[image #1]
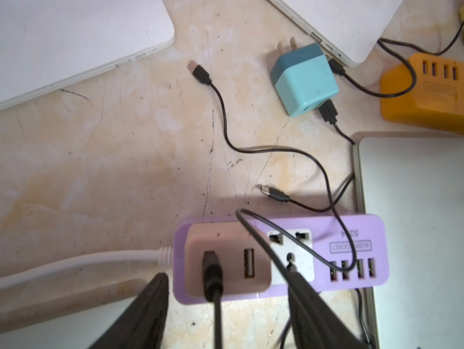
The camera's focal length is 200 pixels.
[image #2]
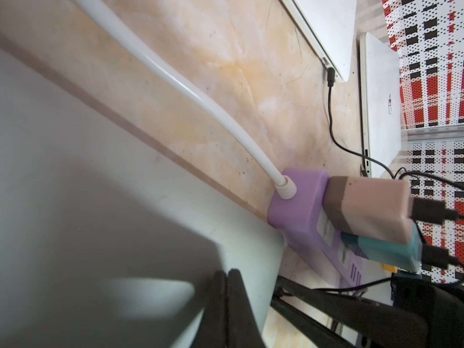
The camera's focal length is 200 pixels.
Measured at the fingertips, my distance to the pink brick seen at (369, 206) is 10 centimetres.
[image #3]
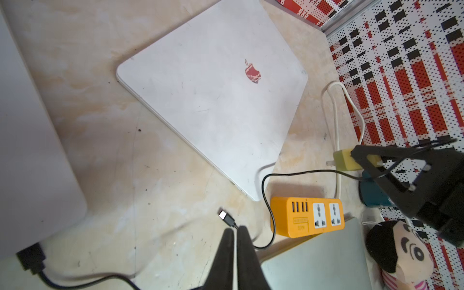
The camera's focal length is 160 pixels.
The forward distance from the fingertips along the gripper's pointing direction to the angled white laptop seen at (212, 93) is 15 centimetres.
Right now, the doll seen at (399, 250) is 43 centimetres from the gripper tips.
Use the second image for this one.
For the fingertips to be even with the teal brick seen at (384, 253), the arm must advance 4 centimetres.
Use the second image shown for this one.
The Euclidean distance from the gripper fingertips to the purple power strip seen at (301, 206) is 7 centimetres.
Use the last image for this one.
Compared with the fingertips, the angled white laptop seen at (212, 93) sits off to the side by 3 centimetres left.
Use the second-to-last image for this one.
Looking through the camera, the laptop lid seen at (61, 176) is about 6 centimetres away.
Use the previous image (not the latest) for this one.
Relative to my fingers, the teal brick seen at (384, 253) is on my right.
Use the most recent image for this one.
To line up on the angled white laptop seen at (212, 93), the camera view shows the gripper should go up.
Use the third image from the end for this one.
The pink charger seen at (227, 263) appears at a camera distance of 9 centimetres.
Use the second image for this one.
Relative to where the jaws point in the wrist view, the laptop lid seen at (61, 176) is 6 centimetres up.
